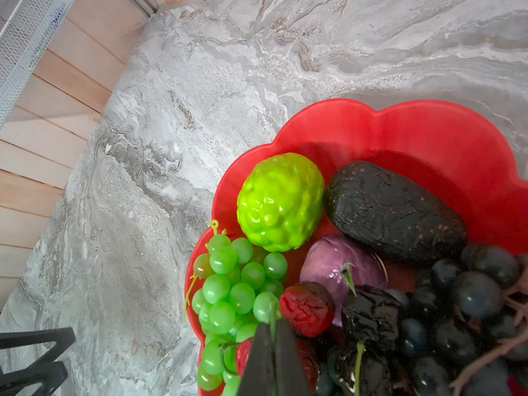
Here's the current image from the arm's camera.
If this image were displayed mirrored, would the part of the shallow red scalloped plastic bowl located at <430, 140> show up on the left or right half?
left
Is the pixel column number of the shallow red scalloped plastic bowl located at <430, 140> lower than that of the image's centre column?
no
